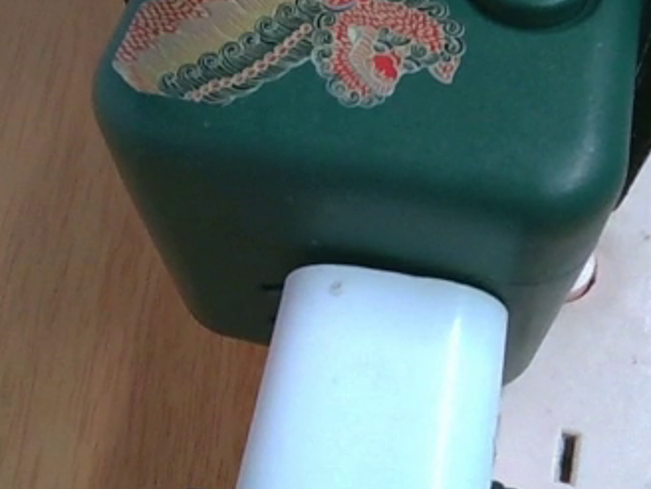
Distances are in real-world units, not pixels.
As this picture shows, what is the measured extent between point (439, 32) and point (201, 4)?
2.6 cm

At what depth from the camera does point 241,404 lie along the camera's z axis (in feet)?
0.506

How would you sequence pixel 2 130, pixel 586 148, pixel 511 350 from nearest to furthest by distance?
pixel 586 148 < pixel 511 350 < pixel 2 130

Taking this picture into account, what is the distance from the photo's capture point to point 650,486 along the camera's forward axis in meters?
0.117

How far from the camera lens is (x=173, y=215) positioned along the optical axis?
0.292 feet

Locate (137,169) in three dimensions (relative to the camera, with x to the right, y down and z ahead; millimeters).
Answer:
(-20, -8, 83)

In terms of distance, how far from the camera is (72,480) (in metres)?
0.149

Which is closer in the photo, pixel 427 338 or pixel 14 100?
pixel 427 338

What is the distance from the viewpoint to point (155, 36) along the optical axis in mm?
83

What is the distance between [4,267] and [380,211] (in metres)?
0.120

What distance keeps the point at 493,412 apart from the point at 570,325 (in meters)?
0.049

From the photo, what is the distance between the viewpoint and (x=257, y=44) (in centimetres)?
8.2

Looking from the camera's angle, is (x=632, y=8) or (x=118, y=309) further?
(x=118, y=309)

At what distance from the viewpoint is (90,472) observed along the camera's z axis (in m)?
0.150

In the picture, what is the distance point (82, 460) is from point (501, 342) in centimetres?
9.7

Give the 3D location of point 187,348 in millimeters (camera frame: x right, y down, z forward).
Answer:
(-28, 21, 160)

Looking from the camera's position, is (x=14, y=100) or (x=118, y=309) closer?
(x=118, y=309)

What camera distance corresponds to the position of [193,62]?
0.081 meters

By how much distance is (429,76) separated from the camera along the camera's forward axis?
7.9 centimetres

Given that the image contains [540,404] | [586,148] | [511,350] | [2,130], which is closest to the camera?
[586,148]

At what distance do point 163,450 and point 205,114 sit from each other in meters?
0.092

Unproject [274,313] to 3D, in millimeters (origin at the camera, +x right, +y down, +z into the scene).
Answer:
(-7, 9, 106)

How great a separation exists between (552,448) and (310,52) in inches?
2.94
